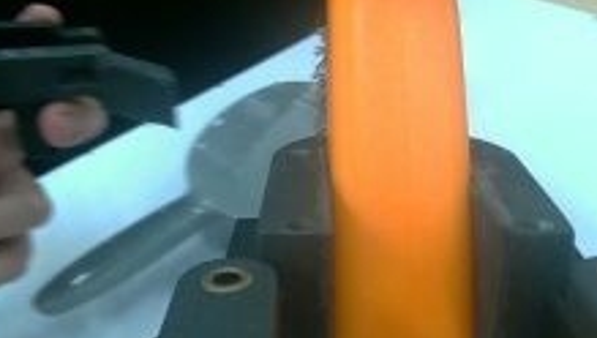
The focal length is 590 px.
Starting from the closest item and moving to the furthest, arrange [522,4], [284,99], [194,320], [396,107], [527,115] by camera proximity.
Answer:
[194,320], [396,107], [527,115], [284,99], [522,4]

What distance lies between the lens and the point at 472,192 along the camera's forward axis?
3.53 inches

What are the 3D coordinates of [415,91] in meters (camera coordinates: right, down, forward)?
(0.018, -0.012, 0.088)

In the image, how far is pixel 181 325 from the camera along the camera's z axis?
0.217 ft

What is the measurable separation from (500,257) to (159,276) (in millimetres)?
309

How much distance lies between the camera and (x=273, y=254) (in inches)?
3.08

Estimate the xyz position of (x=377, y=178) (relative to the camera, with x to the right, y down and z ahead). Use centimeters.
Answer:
(1.2, 0.1, 8.7)

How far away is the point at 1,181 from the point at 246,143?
0.645ft

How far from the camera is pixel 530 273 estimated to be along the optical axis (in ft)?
0.25

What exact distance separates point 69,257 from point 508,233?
14.67 inches

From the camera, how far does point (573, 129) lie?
1.161 feet

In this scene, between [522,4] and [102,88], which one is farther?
[522,4]

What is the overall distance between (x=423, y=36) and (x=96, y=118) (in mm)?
195

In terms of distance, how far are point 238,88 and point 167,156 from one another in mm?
95

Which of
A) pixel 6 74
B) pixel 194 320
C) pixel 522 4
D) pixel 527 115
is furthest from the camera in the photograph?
pixel 522 4

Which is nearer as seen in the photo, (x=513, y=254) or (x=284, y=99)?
(x=513, y=254)

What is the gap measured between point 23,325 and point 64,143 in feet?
0.55

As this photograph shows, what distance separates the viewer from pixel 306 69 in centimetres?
51.2

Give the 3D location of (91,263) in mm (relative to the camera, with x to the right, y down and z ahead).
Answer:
(-114, 53, 336)

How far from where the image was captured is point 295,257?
7.8cm

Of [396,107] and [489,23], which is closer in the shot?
[396,107]

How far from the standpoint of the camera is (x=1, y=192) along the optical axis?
0.26 m

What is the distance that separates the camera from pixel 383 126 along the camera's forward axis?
0.09 m
